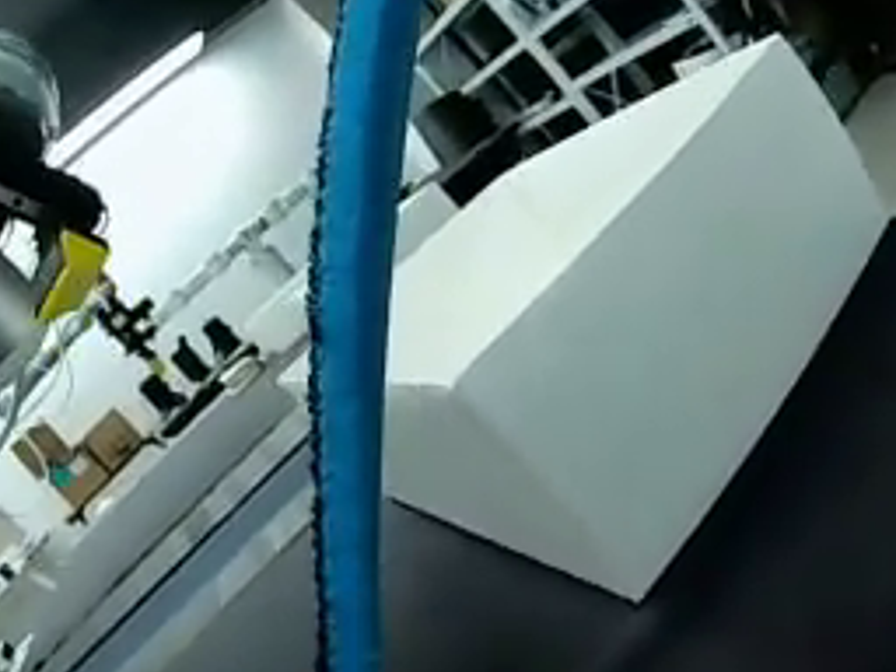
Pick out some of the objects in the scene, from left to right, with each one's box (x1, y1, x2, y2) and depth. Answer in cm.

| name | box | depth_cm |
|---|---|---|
| cardboard box | [52, 452, 112, 514] | 416.1 |
| cardboard box | [80, 410, 144, 472] | 424.6 |
| white box | [385, 38, 886, 598] | 29.4 |

